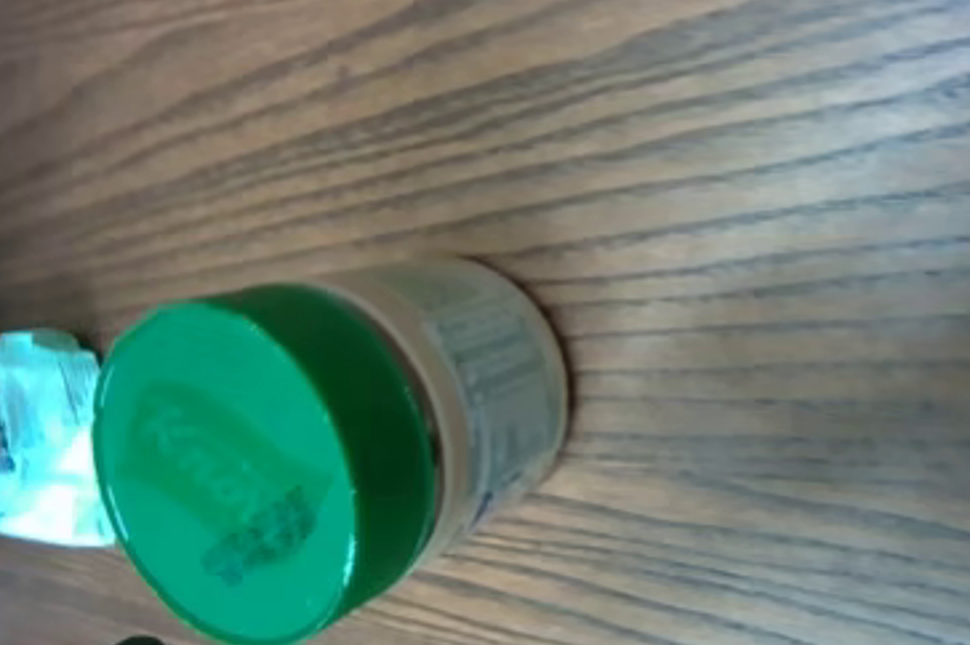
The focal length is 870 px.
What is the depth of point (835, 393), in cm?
18.6
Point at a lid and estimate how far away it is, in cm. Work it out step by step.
Position in the image: (259, 430)
Endpoints: (185, 302), (342, 615)
Size in pixels = √((342 - 185)² + (615 - 302)²) = 350 px
Real size ≈ 6.0 cm
Depth = focal length × real size / size in pixels = 870 × 6.0 / 350 = 14.9 cm
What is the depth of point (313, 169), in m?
0.236
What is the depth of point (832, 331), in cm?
18.3
